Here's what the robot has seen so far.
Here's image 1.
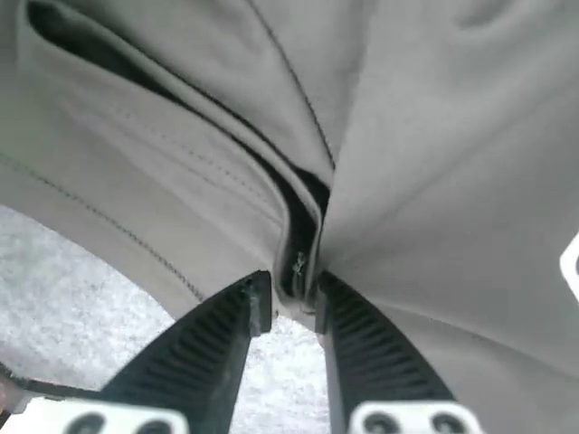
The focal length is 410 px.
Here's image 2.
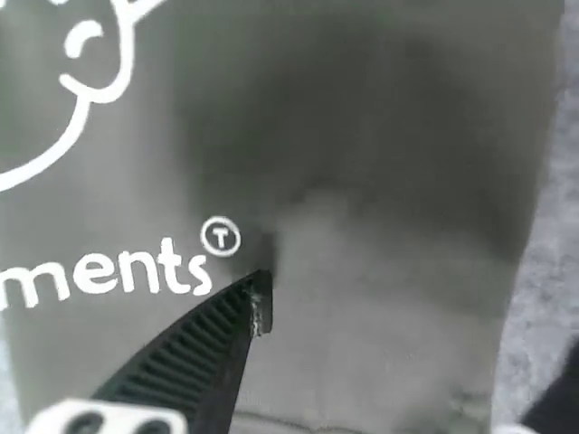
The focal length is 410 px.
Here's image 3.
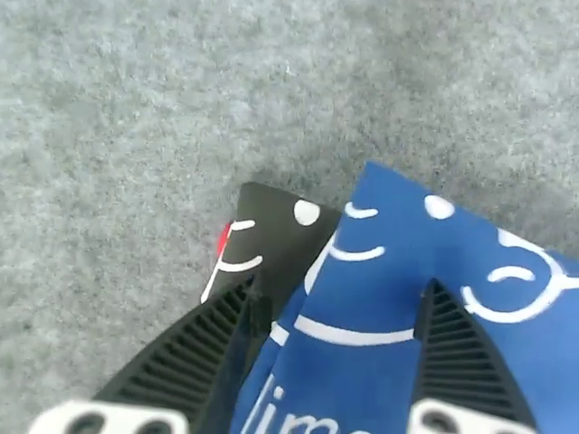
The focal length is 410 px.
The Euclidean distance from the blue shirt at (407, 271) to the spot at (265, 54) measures 0.100 m.
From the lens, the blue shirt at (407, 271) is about 0.129 m away.
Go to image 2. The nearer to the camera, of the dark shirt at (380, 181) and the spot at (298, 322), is the dark shirt at (380, 181).
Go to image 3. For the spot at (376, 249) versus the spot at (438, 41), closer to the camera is the spot at (376, 249).
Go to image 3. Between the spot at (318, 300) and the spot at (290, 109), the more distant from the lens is the spot at (290, 109).
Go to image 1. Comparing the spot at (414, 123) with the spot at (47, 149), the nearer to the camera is the spot at (414, 123).
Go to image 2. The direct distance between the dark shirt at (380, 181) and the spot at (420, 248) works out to 0.027 m.
